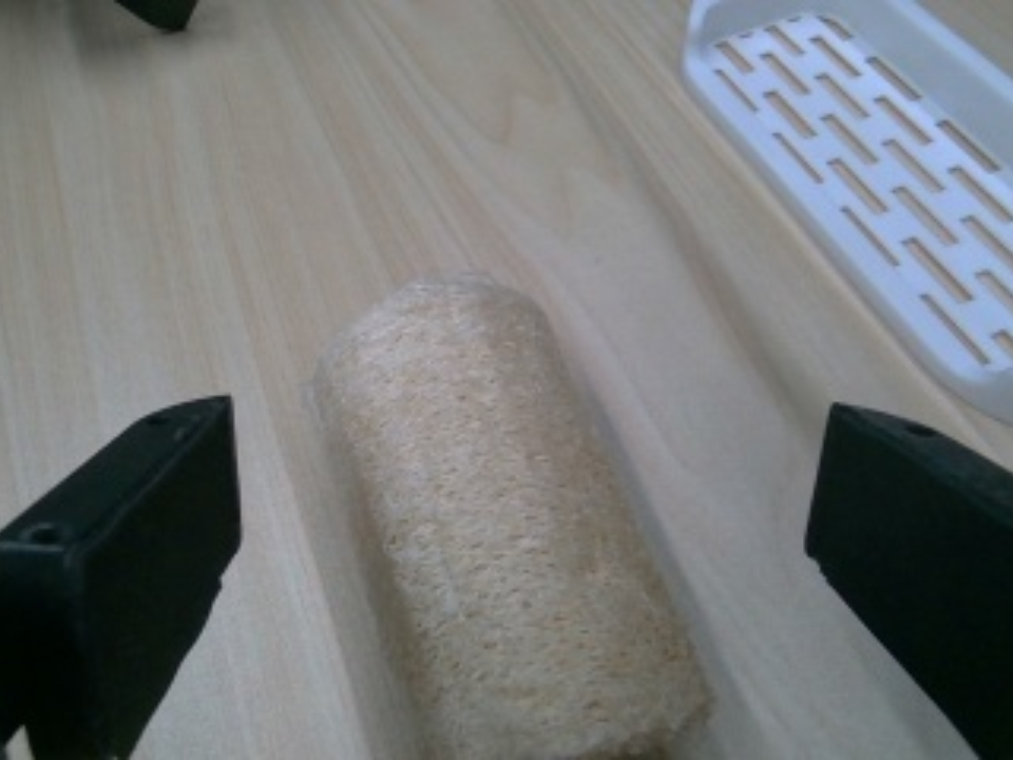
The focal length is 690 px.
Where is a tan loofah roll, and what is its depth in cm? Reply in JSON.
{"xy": [542, 650], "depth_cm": 9.4}
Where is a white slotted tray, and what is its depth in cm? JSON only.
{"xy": [957, 197], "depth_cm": 18.5}
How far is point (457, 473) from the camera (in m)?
0.107
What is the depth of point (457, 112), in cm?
21.6
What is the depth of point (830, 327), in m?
0.170
